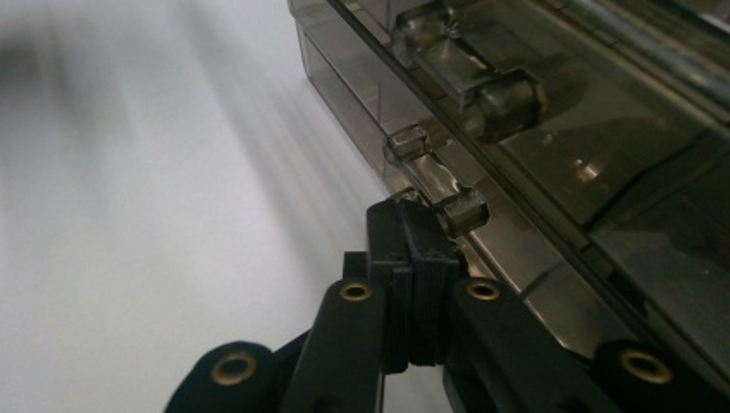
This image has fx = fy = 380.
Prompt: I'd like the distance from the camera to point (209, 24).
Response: 231 millimeters

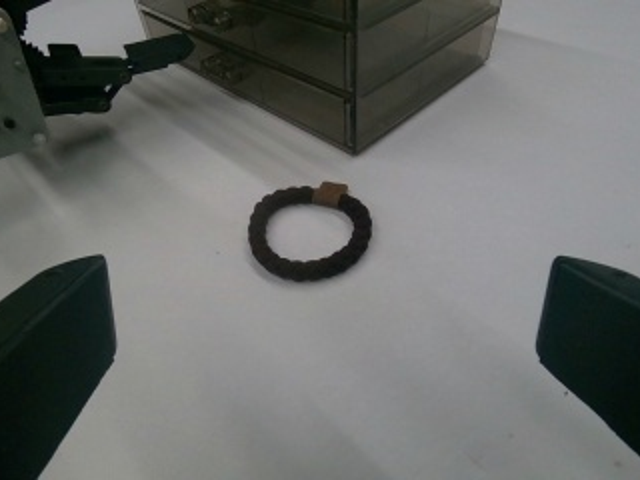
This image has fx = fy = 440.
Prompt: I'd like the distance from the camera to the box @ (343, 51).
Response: 207 millimeters

